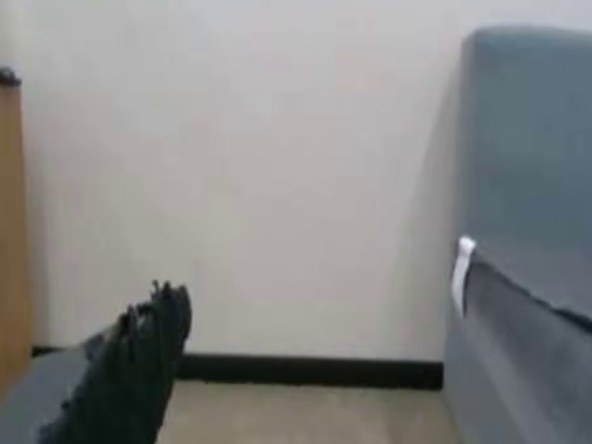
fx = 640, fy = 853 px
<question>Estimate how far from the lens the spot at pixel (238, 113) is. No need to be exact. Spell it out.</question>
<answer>one hundred thirty-two centimetres</answer>
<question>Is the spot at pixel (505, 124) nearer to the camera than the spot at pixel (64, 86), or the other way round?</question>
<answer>the spot at pixel (505, 124)</answer>
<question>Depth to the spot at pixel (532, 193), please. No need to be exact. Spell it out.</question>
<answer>one hundred twelve centimetres</answer>
